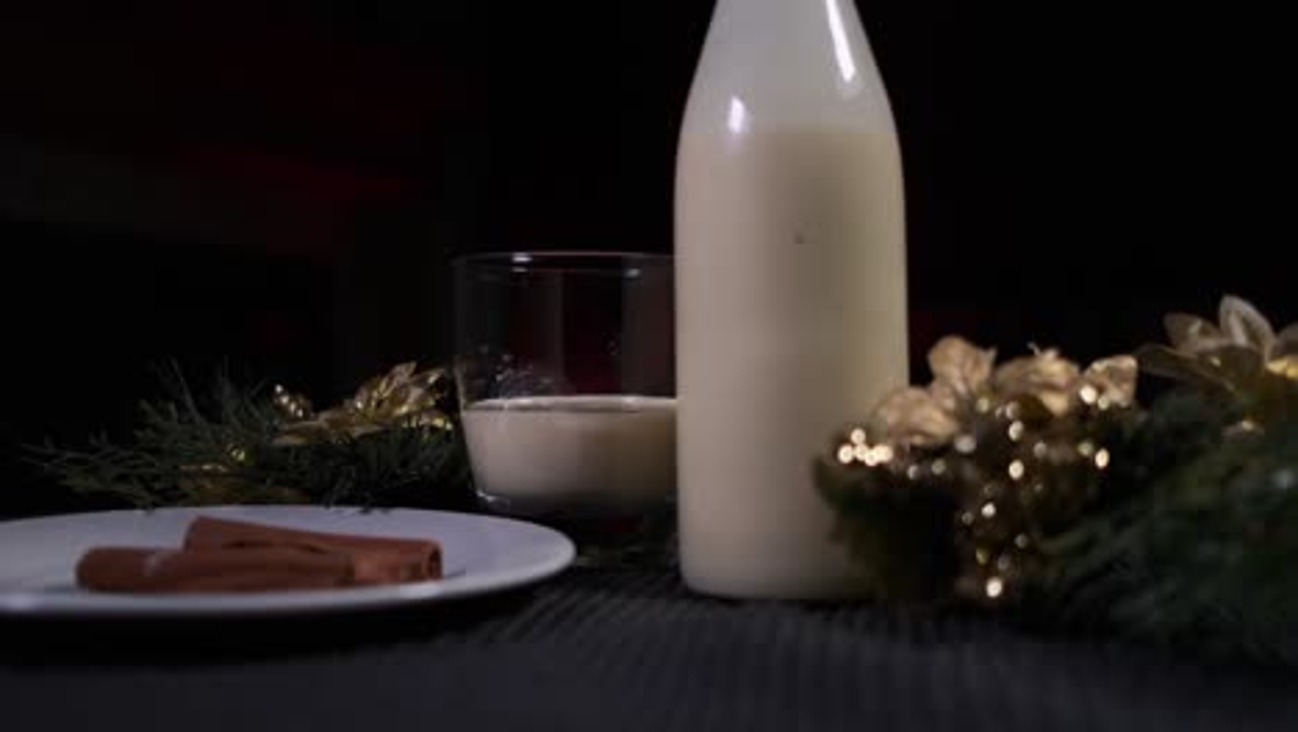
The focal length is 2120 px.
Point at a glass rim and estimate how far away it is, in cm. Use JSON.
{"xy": [564, 262], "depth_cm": 80.7}
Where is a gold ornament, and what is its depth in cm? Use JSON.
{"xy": [991, 453], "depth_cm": 67.8}
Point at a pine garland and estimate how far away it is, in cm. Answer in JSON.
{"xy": [264, 456], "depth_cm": 91.1}
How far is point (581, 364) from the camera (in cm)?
81.1
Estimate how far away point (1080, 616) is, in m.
0.679
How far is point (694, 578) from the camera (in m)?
0.754
